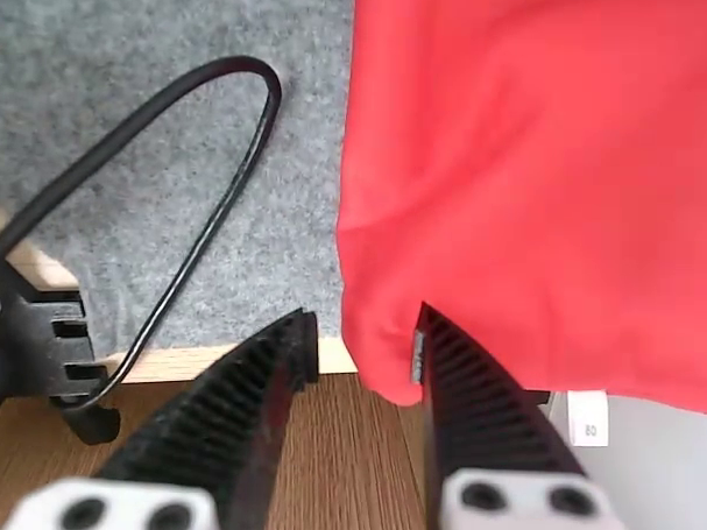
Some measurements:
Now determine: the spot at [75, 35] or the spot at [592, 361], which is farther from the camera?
Probably the spot at [592, 361].
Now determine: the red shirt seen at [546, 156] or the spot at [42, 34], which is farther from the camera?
Probably the red shirt seen at [546, 156].
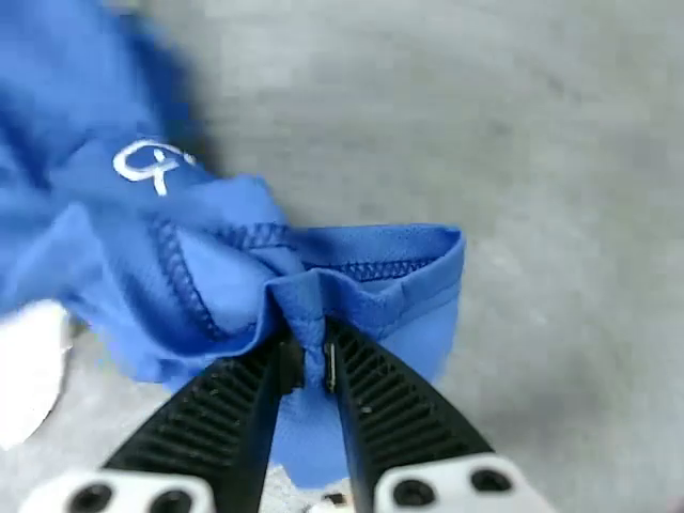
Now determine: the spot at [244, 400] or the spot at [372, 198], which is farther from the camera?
Probably the spot at [372, 198].
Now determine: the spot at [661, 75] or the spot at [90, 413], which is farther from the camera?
Probably the spot at [90, 413].
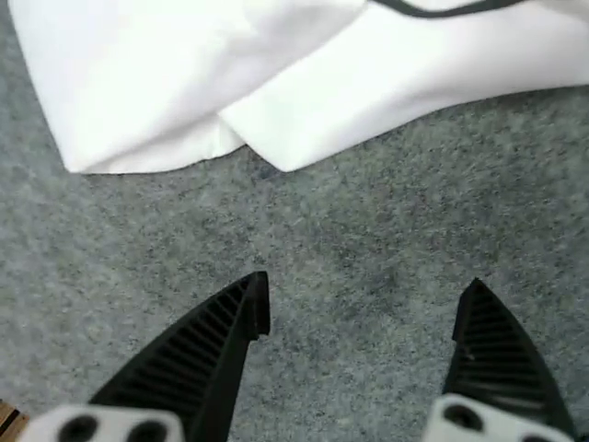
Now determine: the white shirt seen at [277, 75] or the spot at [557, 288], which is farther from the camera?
Probably the spot at [557, 288].
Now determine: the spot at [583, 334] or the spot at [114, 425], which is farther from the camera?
Probably the spot at [583, 334].
